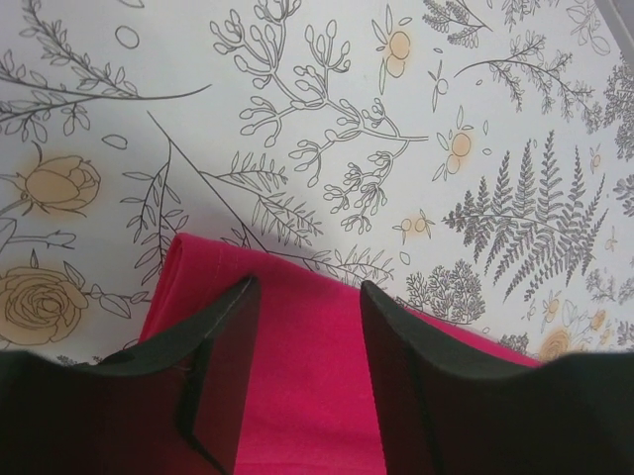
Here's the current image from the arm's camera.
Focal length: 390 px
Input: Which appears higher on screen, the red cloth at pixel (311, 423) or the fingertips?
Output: The fingertips
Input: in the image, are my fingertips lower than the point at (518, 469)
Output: No
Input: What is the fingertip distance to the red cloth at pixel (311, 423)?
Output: Approximately 6.7 cm
